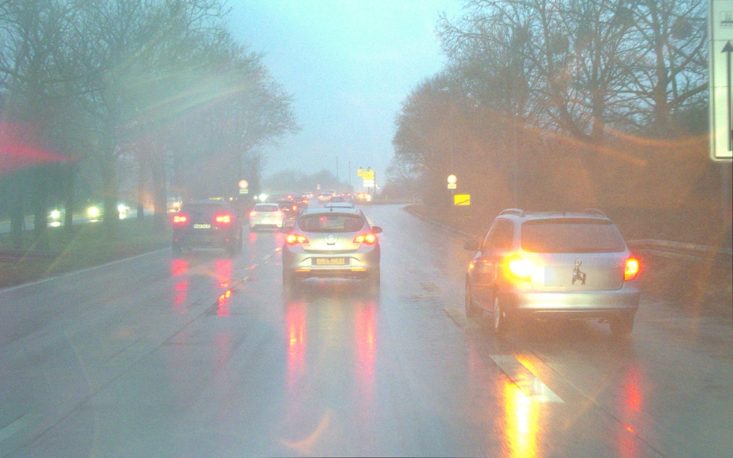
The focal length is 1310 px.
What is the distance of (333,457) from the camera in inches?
843

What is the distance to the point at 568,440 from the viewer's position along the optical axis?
14199mm

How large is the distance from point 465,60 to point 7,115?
24.9ft

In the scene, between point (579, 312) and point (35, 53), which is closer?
point (579, 312)

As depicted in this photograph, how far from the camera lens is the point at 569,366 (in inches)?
562

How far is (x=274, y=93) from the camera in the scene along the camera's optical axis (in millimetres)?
21537

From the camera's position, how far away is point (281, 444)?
21.4 meters

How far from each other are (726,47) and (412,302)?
6647 millimetres

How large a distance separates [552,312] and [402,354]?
302 inches

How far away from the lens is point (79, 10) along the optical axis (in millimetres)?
21373

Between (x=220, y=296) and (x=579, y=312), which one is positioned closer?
(x=579, y=312)

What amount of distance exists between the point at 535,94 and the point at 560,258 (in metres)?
7.73

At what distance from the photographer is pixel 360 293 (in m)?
22.3

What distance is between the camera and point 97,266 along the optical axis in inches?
851

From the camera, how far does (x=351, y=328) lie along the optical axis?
73.2 feet

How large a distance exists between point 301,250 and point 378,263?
1357mm

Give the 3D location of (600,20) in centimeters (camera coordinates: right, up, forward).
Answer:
(391, 335, 2163)

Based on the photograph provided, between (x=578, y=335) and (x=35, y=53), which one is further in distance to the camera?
(x=35, y=53)

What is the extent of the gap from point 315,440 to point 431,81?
616 cm

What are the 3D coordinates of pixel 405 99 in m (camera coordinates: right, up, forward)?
(0.68, 2.05, 21.61)

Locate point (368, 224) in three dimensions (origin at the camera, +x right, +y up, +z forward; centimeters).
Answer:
(7, 0, 2185)
